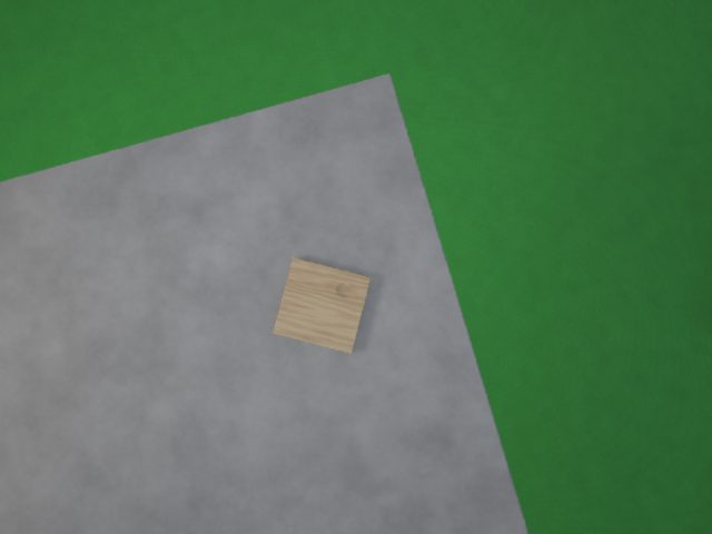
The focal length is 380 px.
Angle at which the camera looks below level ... 87 degrees
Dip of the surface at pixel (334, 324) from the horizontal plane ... 0 degrees
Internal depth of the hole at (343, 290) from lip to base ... 3 millimetres
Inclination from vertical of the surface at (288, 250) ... 90 degrees
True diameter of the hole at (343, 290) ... 18 millimetres
